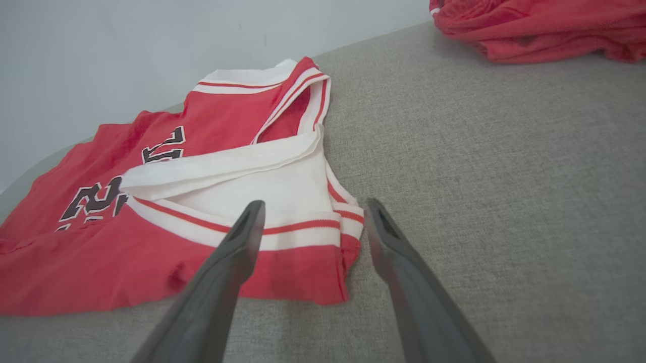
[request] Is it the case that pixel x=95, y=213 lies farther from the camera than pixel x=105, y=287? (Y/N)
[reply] Y
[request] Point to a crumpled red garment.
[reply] x=535, y=25
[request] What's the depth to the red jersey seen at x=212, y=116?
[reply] 24.6 cm
